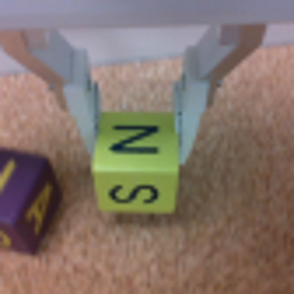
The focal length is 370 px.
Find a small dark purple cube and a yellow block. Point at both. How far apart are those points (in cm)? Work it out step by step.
Small dark purple cube: pixel (22, 190), depth ≈ 15.3 cm
Yellow block: pixel (134, 166), depth ≈ 15.3 cm
Difference in the image plane ≈ 4.7 cm
Depth difference = 15.3 - 15.3 = 0.0 cm
Straight-line distance = √(difference in the image plane² + depth difference²) = √(4.7² + 0.0²) = 4.7 cm
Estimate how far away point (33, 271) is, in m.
0.169
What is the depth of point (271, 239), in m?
0.173
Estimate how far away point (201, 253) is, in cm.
17.0
